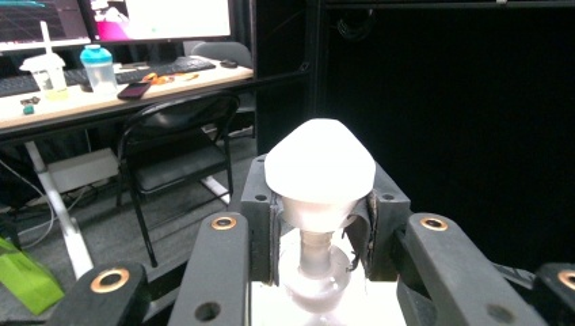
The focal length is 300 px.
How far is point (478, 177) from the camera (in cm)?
106.9
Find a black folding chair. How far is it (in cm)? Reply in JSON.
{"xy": [178, 146], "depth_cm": 130.4}
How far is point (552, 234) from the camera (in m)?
0.971
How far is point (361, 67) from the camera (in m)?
1.247
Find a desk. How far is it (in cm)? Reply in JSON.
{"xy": [82, 102], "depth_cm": 95.2}
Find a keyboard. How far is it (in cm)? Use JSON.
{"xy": [193, 63], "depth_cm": 141.5}
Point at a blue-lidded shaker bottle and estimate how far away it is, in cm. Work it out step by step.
Location: (99, 67)
Opposite edges: (93, 45), (103, 93)
Span in pixels = sqrt((103 - 93)^2 + (93 - 45)^2) = 49 px
Physical span ≈ 15.3 cm
Depth = focal length * physical span / span in pixels = 300 * 15.3 / 49 = 93.7 cm
